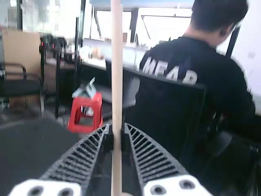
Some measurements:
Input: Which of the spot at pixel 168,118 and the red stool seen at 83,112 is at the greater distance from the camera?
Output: the red stool seen at 83,112
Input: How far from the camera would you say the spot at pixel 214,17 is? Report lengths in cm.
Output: 58.2 centimetres
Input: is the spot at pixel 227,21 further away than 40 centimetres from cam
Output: yes
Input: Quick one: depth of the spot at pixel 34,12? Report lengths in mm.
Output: 1733 millimetres
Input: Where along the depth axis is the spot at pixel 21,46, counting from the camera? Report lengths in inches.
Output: 58.6 inches
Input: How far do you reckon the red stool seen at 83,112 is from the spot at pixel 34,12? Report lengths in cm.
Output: 108.4 centimetres
